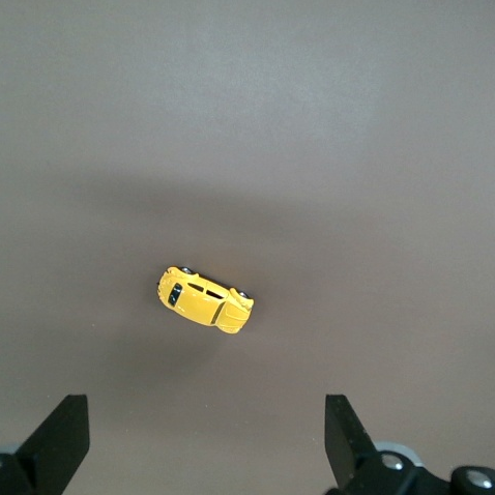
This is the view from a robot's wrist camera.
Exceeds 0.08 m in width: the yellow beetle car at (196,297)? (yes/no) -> No
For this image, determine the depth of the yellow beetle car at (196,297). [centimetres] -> The depth is 42.2 cm.
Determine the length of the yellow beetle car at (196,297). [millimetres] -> around 103 mm
